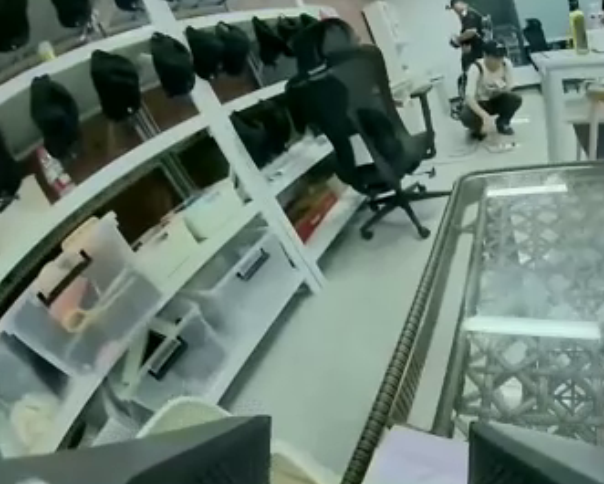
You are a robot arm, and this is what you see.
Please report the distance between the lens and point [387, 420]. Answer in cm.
Somewhere near 17.4 centimeters.
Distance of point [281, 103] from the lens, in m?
The camera is 1.349 meters from point [281, 103].
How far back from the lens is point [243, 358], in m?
That's 1.104 meters.
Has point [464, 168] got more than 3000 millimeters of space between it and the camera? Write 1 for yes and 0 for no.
0
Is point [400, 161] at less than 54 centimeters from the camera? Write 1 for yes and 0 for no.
0
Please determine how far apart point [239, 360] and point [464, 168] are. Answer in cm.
Just about 199.2 centimeters.
